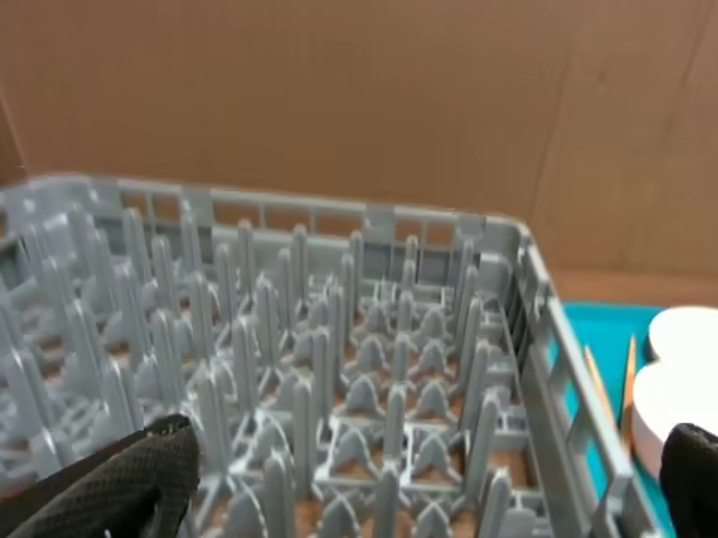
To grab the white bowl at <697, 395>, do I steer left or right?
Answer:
right
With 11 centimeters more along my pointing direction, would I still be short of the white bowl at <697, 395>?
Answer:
yes
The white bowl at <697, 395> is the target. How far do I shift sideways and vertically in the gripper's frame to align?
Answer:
20.6 centimeters right and 18.0 centimeters down
